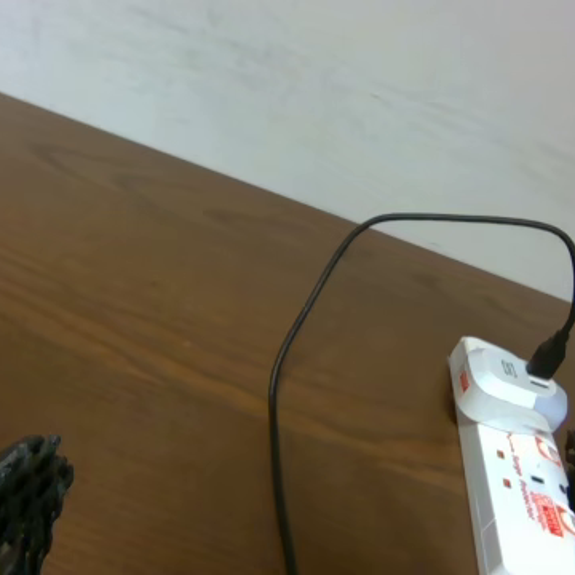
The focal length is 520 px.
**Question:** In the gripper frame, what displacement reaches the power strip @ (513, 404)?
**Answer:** It's 13 cm right, 14 cm down and 20 cm forward.

